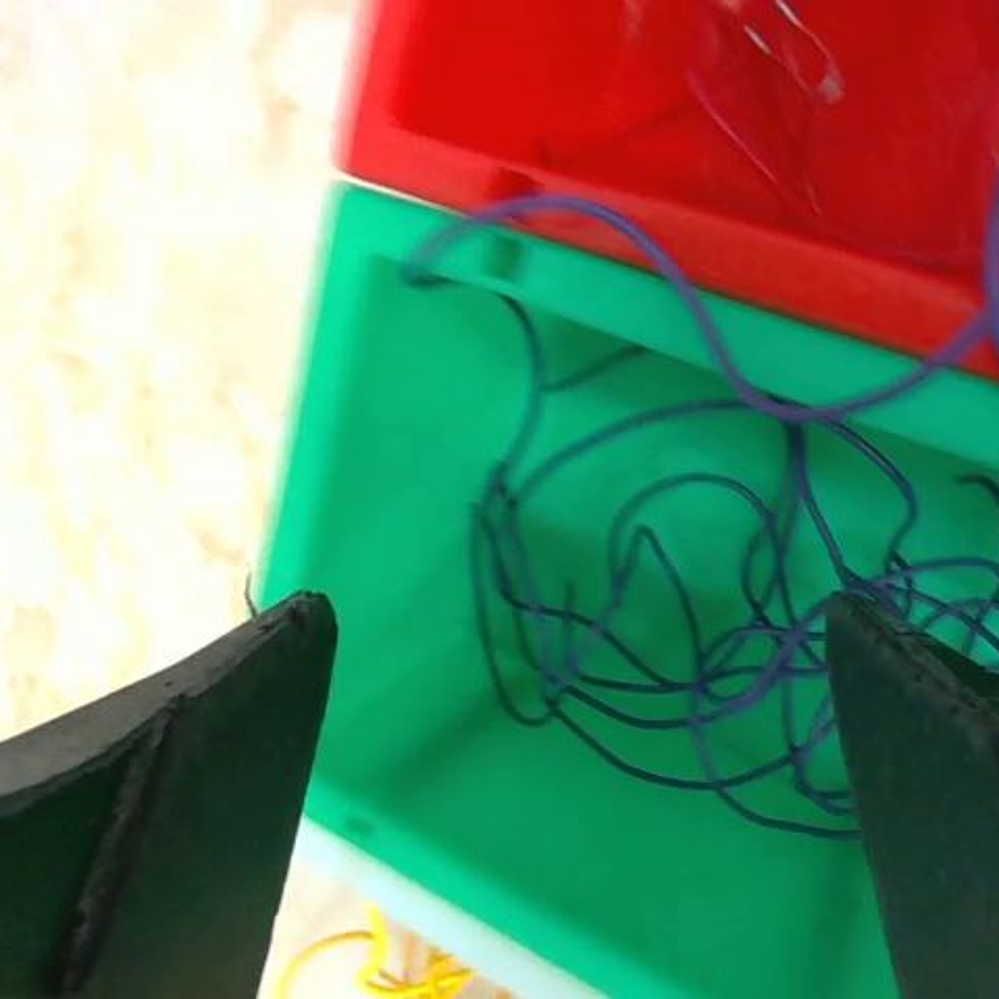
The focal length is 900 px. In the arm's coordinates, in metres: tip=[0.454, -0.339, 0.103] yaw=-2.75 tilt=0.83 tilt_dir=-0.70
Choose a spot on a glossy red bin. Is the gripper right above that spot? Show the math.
Glossy red bin: at (785, 130)
Spot straight below the gripper: (718, 538)
Error right in the picture ≈ 0.014 m
Error up in the picture ≈ 0.091 m
Picture right, in the arm's axes = (cos(yaw), sin(yaw)) = (cos(-2.75), sin(-2.75)) = (-0.924, -0.382)
Picture up, in the arm's axes = (-sin(yaw), cos(yaw)) = (0.382, -0.924)
Move = error right × picture right + error up × picture up = 0.014 × (-0.924, -0.382) + 0.091 × (0.382, -0.924) = (0.022, -0.089) m
New position = tip + move = (0.454, -0.339) + (0.022, -0.089) = (0.476, -0.428) m
Distance to move = √(0.022² + (-0.089)²) = 0.092 m
Lined up (within 0.02 m)? 0.092 ≥ 0.02, so no
